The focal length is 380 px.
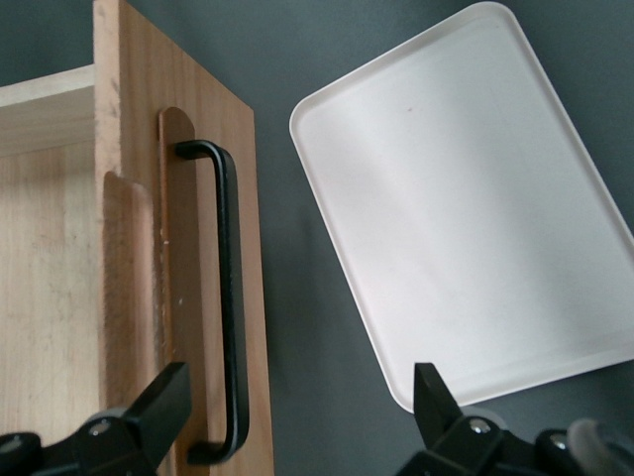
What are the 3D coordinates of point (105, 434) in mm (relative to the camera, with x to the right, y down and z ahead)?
(-54, 49, 94)

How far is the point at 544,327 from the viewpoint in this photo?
14.96 inches

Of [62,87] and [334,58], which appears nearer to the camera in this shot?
[62,87]

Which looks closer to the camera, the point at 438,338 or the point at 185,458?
the point at 185,458

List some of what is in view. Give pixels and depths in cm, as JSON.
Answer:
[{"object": "handle", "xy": [230, 306], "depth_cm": 19.1}]

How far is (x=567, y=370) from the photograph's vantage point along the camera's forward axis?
0.371m

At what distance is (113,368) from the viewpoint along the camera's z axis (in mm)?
168

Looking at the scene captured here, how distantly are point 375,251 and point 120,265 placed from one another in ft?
0.995

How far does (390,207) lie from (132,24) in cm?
31.2

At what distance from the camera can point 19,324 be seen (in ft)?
1.022

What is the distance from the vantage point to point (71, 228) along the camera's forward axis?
0.989 ft

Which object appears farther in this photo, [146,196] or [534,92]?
[534,92]

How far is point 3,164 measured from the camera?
1.074 ft

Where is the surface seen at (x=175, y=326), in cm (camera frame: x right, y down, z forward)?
(-7.3, 4.4, 19.0)

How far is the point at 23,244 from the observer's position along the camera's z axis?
0.315 m

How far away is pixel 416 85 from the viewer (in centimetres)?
43.5

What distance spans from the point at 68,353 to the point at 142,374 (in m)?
0.165

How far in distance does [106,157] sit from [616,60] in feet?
1.519
